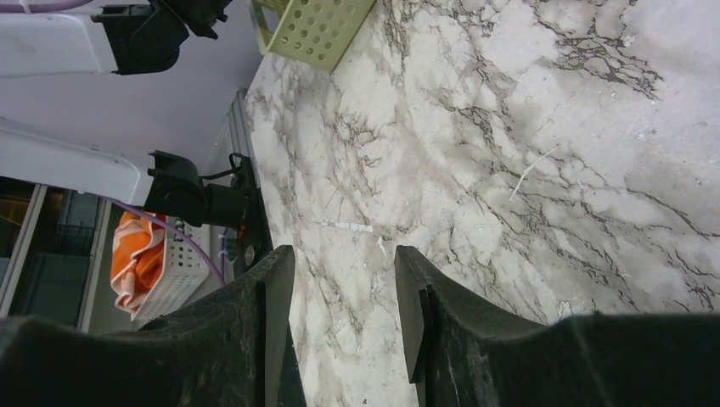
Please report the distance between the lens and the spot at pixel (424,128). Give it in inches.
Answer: 11.9
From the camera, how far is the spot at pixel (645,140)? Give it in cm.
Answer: 17.8
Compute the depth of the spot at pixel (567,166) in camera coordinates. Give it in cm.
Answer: 20.6
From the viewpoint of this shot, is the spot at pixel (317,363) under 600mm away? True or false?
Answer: true
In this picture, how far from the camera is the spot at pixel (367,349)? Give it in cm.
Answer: 31.1
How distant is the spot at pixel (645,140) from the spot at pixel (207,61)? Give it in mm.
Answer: 700
